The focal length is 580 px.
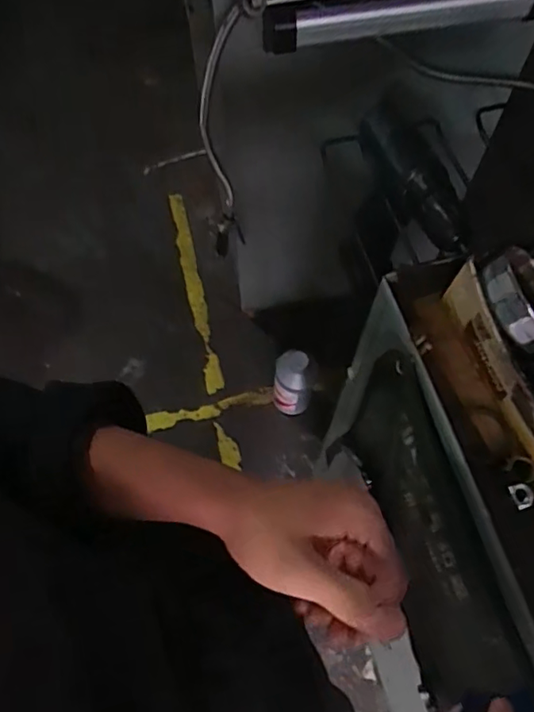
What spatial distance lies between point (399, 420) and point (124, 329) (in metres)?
1.210

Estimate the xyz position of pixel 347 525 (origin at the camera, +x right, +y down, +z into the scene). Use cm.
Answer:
(4.4, 9.4, 32.0)

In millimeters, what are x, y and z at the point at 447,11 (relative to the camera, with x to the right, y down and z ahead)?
(218, -416, 701)

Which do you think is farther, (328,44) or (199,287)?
(199,287)

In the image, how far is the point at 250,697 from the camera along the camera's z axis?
0.392 meters

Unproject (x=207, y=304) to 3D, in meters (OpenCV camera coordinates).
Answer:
(-0.161, -0.140, 1.571)

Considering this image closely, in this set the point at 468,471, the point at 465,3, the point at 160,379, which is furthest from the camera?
the point at 160,379

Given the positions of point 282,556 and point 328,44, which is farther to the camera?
point 328,44

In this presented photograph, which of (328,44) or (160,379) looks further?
(160,379)

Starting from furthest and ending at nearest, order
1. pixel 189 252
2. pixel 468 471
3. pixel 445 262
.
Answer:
pixel 189 252 → pixel 445 262 → pixel 468 471

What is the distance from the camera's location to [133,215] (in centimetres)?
170.0

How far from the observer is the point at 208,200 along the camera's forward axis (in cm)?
166.9

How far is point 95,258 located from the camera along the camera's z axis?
5.508ft

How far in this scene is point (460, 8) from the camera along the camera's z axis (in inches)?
27.46

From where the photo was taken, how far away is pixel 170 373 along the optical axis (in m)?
1.531

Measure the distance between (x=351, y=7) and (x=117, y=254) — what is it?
1.142 m

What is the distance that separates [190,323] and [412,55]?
0.984m

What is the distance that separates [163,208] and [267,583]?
1.520m

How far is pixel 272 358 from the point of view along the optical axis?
1.455 meters

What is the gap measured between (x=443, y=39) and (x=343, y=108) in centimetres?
15.8

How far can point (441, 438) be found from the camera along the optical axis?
1.495ft

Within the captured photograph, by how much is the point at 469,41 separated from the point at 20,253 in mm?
1327

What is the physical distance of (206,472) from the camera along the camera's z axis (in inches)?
13.80
